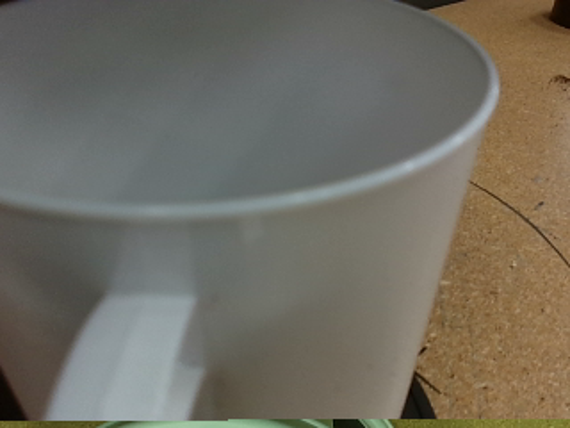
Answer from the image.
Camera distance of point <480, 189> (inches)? Approximately 13.5 in.
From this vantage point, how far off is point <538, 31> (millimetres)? About 627 mm from the camera.
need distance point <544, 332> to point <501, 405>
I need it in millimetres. 50 mm or so.
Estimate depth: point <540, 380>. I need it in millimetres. Approximately 226 mm.
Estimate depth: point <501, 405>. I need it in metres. Depth: 0.215 m.
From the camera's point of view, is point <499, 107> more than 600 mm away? no
